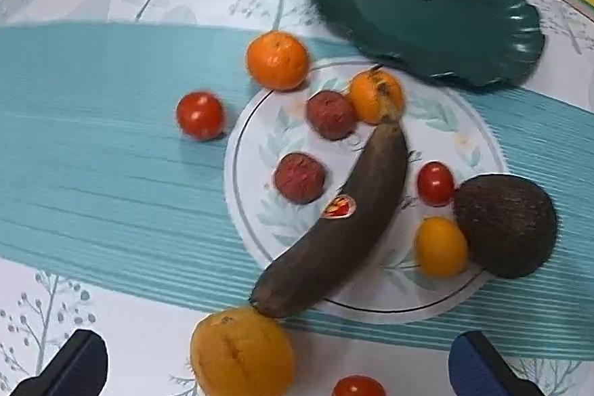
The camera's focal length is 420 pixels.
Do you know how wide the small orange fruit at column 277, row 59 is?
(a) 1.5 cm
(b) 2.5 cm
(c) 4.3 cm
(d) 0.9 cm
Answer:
c
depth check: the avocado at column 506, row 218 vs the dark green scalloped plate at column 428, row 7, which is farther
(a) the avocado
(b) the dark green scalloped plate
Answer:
b
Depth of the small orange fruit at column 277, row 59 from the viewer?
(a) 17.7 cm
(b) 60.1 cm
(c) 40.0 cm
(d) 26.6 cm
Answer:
d
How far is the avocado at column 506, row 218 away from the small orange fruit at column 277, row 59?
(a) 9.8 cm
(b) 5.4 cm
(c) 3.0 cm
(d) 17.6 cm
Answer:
d
